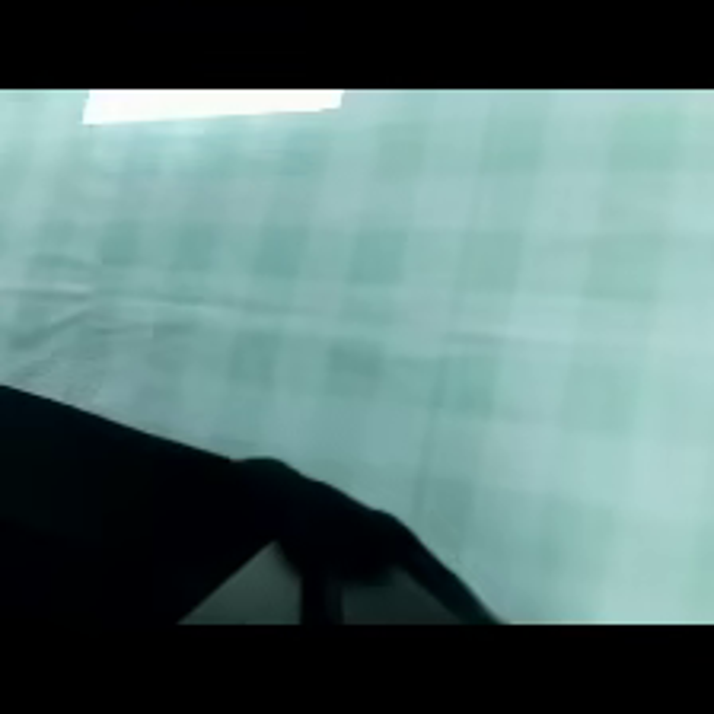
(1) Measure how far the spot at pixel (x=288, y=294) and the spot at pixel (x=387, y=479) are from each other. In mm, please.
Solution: 152 mm
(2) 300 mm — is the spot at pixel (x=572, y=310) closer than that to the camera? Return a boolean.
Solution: false
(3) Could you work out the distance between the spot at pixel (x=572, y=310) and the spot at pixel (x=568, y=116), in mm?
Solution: 126 mm
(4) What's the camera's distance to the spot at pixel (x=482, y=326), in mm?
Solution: 451 mm
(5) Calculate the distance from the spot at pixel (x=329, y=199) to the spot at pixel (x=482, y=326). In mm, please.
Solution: 149 mm
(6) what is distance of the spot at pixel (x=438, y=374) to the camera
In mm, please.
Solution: 460 mm
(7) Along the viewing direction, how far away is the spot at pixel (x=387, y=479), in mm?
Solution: 456 mm
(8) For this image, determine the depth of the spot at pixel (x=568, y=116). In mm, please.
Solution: 453 mm
